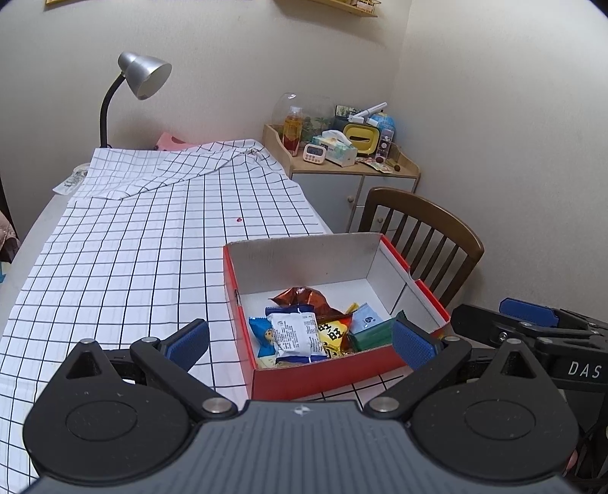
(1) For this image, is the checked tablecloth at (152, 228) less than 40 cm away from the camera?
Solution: Nope
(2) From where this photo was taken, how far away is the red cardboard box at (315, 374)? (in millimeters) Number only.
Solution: 305
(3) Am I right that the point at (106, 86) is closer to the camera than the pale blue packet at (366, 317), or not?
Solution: Nope
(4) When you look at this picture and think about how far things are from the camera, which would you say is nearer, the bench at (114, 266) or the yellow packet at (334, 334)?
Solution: yellow packet
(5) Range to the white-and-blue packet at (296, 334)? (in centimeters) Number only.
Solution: 34.1
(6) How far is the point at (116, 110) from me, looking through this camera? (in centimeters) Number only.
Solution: 82.6
